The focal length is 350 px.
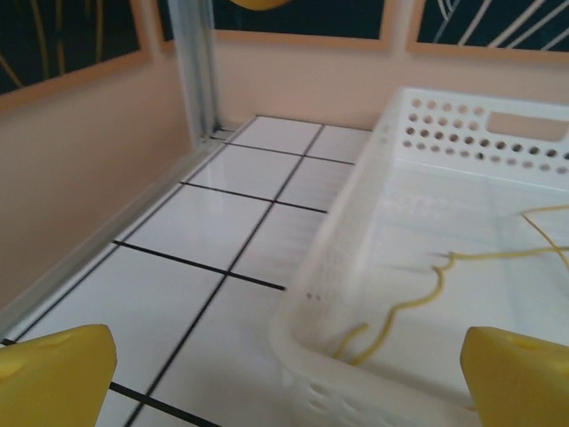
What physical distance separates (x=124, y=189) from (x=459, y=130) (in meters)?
0.366

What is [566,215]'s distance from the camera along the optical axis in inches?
12.45

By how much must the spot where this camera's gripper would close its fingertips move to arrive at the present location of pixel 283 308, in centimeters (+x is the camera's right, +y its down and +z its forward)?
(-0.1, 0.3, 4.6)

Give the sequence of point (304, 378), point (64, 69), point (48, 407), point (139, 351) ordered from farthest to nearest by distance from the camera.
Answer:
point (64, 69), point (139, 351), point (304, 378), point (48, 407)

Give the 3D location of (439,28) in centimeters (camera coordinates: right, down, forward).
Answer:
(17.4, -20.7, 38.6)

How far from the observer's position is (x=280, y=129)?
47.7cm

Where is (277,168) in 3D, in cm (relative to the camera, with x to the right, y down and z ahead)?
(-0.6, -5.2, 39.2)

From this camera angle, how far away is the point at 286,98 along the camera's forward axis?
0.488m

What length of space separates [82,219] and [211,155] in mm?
155

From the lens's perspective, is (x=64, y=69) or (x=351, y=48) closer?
(x=64, y=69)

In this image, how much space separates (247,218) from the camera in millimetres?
319

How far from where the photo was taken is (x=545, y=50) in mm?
366

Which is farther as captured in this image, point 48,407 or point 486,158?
point 486,158

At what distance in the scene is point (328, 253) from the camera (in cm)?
18.3

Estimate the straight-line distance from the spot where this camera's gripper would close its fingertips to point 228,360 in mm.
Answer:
130

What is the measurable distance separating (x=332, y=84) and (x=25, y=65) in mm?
329

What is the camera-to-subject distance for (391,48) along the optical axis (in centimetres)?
41.1

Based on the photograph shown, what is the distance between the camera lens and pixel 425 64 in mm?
409

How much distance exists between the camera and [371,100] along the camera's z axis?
0.452 m

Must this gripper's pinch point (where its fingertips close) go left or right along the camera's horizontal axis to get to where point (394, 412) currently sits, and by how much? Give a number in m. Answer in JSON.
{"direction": "right", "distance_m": 0.035}

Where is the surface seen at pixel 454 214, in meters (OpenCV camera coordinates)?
(0.157, -0.001, 0.319)

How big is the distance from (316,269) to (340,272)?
9.0cm

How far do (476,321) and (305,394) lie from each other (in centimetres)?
13.9

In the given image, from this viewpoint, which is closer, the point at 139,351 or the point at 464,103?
the point at 139,351

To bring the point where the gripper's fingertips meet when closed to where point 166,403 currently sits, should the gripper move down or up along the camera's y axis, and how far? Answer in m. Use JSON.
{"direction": "down", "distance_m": 0.067}

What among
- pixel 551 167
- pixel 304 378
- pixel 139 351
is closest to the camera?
pixel 304 378

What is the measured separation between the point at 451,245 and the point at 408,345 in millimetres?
109
